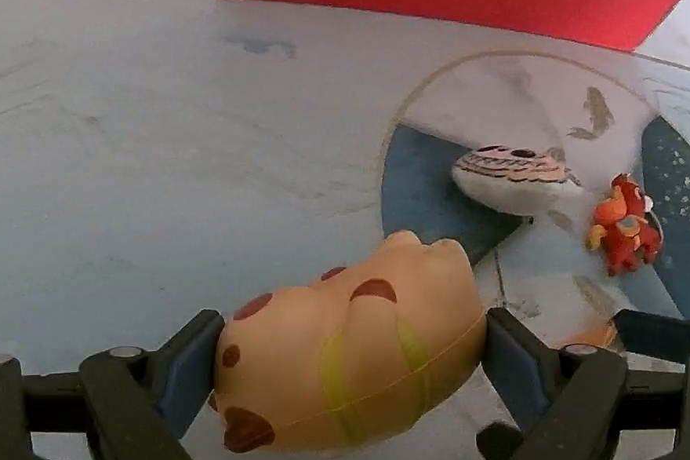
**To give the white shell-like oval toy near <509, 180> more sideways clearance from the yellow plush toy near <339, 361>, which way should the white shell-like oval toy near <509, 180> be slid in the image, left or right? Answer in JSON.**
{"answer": "right"}

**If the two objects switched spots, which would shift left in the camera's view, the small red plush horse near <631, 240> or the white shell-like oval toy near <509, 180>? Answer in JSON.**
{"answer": "the small red plush horse"}

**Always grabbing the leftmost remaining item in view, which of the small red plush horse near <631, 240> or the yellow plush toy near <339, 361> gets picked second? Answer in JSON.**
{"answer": "the small red plush horse"}

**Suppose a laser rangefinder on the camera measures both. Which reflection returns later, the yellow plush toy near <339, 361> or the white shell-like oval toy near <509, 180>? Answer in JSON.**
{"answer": "the white shell-like oval toy"}

